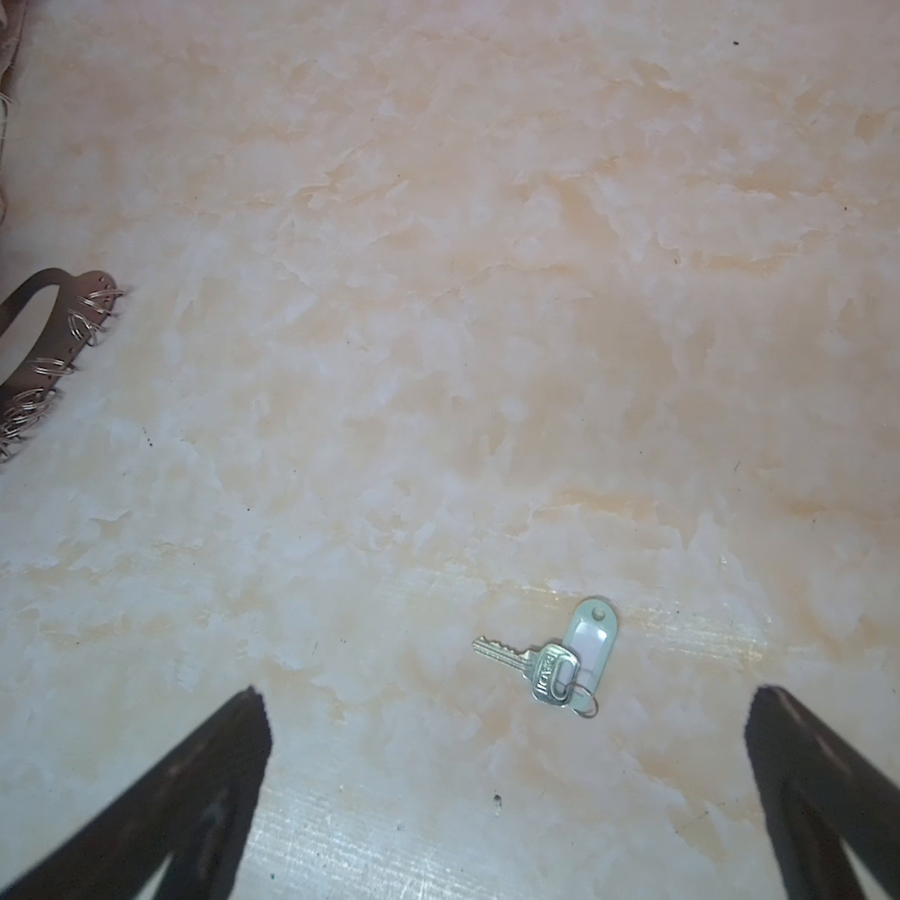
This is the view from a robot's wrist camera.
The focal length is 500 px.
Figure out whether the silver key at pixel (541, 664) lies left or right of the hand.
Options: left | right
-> right
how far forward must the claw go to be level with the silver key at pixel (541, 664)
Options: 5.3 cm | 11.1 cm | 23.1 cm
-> 11.1 cm
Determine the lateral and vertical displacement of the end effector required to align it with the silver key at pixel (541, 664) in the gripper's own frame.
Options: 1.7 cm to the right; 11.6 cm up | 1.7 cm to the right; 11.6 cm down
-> 1.7 cm to the right; 11.6 cm down
